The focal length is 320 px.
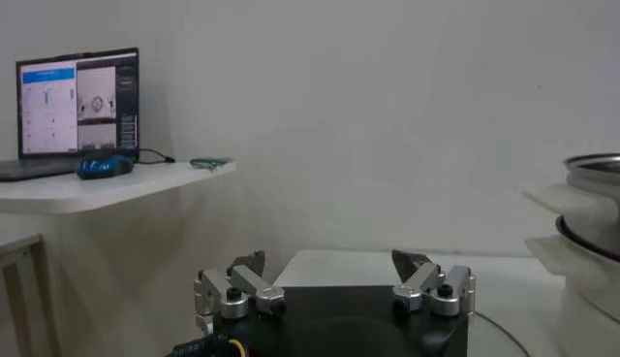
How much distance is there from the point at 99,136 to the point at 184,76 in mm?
230

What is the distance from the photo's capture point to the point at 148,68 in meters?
0.760

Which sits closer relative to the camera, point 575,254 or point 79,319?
point 575,254

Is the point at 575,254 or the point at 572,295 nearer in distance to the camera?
the point at 575,254

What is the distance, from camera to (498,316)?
438 mm

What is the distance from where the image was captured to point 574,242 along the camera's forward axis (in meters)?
0.305

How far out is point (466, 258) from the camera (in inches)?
24.65

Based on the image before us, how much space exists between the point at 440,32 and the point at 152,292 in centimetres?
94.0

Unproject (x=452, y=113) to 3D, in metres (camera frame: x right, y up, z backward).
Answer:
(0.271, 0.132, -0.614)

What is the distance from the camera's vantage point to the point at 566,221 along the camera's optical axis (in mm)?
339

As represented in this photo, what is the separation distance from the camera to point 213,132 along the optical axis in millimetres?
747

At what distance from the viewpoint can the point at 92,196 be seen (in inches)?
12.98

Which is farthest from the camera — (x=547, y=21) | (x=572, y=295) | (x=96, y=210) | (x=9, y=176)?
(x=96, y=210)

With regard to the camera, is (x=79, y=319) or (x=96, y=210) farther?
(x=79, y=319)

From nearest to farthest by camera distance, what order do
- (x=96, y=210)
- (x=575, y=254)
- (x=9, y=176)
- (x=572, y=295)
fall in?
(x=575, y=254) → (x=572, y=295) → (x=9, y=176) → (x=96, y=210)

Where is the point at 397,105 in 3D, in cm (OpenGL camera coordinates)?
(16.9, 15.2, -63.6)

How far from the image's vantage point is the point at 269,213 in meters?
0.748

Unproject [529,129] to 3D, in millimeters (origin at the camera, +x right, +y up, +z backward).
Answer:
(402, 96, -586)

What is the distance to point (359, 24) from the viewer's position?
2.061ft

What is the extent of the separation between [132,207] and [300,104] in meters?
0.534

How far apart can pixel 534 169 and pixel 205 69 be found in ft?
2.343

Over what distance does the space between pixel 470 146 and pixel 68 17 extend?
994 millimetres

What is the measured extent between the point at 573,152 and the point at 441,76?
0.275 metres
